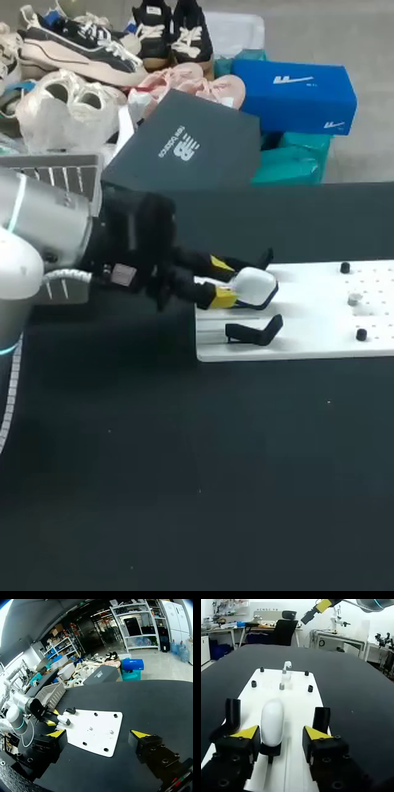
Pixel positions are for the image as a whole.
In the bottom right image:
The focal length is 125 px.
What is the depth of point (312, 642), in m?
2.60
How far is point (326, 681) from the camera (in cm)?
32.0
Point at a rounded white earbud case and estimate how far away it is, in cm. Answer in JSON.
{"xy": [272, 722], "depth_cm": 11.3}
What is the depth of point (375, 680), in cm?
36.1
